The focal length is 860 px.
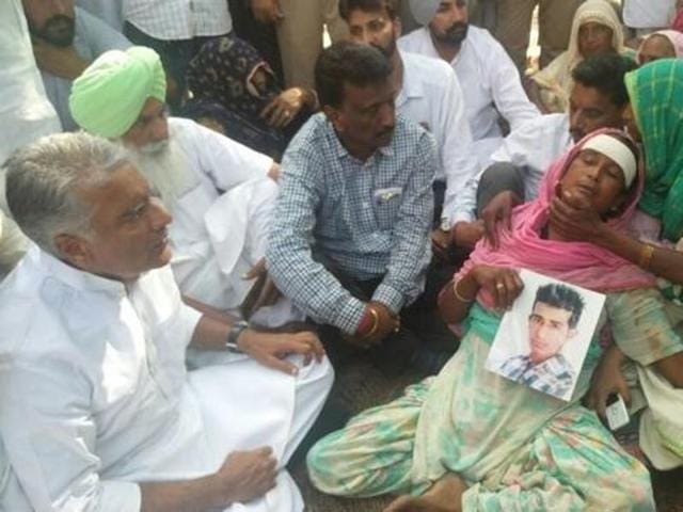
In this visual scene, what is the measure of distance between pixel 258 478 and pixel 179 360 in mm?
430

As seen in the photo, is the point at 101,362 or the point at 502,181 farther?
the point at 502,181

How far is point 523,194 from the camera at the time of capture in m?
3.32

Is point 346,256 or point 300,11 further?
point 300,11

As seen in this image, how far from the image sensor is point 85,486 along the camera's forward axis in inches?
81.4

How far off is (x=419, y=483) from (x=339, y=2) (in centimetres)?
238

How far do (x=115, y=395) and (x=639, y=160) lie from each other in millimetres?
1592

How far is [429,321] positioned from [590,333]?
3.29 feet

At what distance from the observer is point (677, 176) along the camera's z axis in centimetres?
257

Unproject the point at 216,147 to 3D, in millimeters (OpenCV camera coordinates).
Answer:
(-478, -413, 3295)

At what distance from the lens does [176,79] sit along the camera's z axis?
431cm

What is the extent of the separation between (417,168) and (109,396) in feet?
4.67

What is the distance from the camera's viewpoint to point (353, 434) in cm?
263

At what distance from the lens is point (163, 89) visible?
3.15 metres

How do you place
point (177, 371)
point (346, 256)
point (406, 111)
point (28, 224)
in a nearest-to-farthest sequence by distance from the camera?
1. point (28, 224)
2. point (177, 371)
3. point (346, 256)
4. point (406, 111)

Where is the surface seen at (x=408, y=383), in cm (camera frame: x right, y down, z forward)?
(25, 47, 320)

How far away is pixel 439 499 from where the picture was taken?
2.45m

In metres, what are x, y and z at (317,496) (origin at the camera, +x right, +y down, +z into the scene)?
(-0.08, 0.76, 2.71)

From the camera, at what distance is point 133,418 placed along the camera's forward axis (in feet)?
7.41

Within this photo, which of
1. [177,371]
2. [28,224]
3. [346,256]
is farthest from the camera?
[346,256]

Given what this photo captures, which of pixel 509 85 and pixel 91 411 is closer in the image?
pixel 91 411

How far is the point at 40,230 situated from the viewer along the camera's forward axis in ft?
6.76

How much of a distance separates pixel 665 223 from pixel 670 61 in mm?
494
